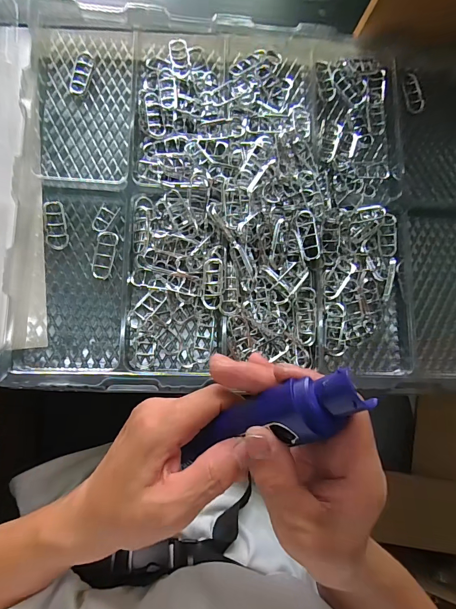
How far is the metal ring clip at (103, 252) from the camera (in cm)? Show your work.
Edge pixels: (110, 231), (98, 280)
Actual size ≈ 5.4 cm
Size in the image = sqrt((110 - 98)^2 + (280 - 231)^2) = 50 px
Focal length ≈ 350 px
Distance from the camera = focal length * actual size / size in the image = 350 * 5.4 / 50 = 37.8 cm
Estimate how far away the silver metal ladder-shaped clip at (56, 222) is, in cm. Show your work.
Edge pixels: (53, 200), (58, 251)
Actual size ≈ 5.5 cm
Size in the image = sqrt((58 - 53)^2 + (251 - 200)^2) = 51 px
Distance from the camera = focal length * actual size / size in the image = 350 * 5.5 / 51 = 37.7 cm
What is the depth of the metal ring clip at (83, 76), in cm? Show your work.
Edge pixels: (88, 52), (76, 96)
Actual size ≈ 5.3 cm
Size in the image = sqrt((88 - 76)^2 + (96 - 52)^2) = 46 px
Distance from the camera = focal length * actual size / size in the image = 350 * 5.3 / 46 = 40.3 cm
